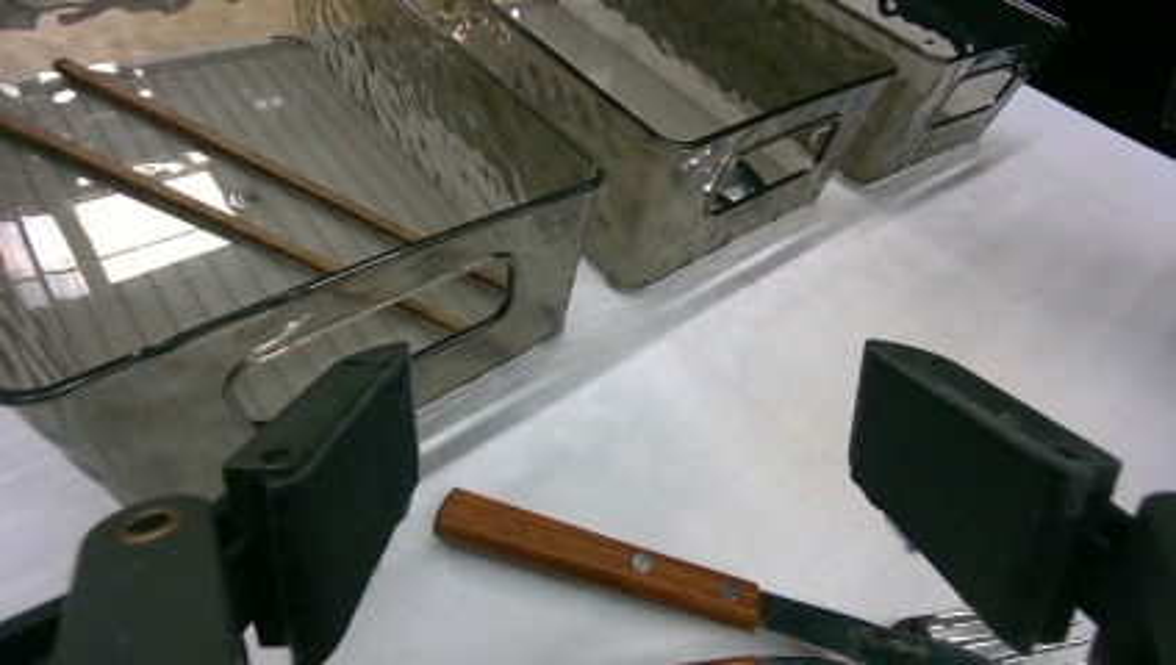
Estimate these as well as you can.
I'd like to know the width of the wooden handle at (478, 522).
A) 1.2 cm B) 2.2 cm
A) 1.2 cm
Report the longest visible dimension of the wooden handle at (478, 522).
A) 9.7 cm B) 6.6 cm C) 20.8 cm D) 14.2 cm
A) 9.7 cm
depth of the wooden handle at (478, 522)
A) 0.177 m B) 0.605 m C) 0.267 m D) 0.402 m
A) 0.177 m
